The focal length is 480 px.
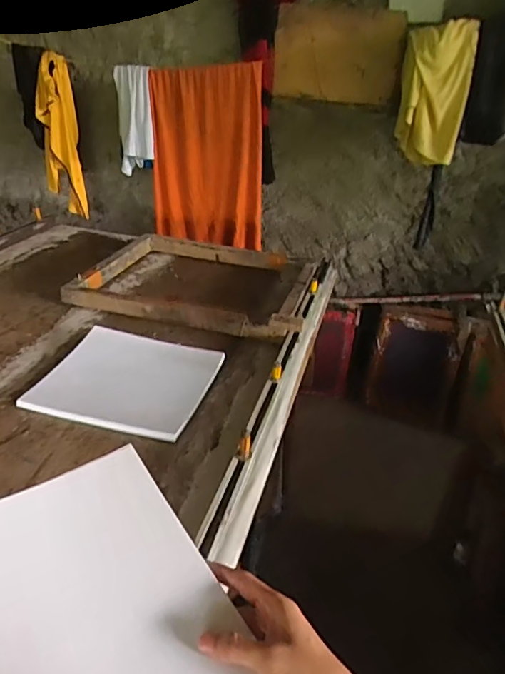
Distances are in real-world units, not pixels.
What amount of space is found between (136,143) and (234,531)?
1.744m

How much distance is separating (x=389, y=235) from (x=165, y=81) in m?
1.085

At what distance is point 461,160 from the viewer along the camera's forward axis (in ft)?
6.163

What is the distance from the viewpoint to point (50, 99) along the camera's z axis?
1.911m

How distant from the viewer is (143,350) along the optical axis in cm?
85.2

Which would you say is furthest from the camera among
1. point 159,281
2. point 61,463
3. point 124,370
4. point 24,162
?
point 24,162

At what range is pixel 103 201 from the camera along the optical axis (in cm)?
225.7

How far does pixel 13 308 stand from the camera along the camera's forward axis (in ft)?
3.465

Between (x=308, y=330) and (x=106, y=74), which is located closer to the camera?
(x=308, y=330)

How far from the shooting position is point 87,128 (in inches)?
83.62

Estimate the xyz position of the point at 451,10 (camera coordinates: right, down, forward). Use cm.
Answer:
(67.8, -111.3, 163.5)

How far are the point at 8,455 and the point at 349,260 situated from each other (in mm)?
1737

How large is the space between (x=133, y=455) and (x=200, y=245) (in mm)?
965

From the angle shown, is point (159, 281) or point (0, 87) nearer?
point (159, 281)

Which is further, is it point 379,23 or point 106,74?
point 106,74

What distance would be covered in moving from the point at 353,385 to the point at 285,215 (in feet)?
2.681

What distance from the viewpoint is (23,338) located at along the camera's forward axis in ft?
3.163

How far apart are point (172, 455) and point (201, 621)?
0.359 meters

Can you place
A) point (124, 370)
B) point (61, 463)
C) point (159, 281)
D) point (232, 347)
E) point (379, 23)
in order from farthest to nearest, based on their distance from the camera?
point (379, 23)
point (159, 281)
point (232, 347)
point (124, 370)
point (61, 463)

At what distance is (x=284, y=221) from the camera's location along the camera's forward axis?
2.120 m

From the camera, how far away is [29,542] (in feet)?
1.235

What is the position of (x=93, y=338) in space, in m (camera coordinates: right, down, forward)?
(-0.284, 0.002, 0.854)

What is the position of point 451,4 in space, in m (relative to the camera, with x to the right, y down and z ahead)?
(0.672, -1.124, 1.622)
